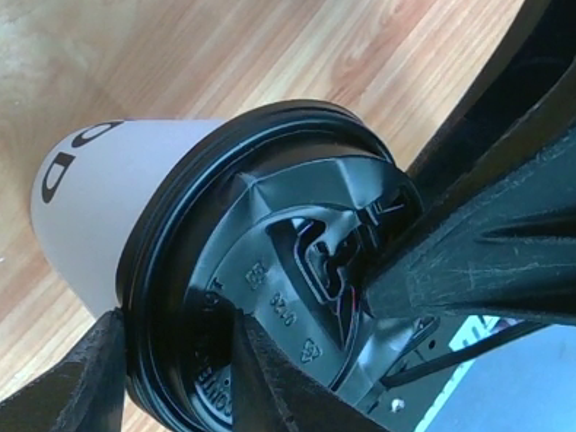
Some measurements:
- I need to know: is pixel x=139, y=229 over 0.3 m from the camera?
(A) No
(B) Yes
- A
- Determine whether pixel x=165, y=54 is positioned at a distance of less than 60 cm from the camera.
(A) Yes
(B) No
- A
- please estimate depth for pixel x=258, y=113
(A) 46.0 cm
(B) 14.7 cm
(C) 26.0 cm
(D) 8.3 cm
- B
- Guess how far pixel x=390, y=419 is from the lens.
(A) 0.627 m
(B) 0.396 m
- B
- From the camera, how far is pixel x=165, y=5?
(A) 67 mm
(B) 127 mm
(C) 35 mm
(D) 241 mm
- D
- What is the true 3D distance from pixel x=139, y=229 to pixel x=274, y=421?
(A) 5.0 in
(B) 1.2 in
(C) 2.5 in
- C
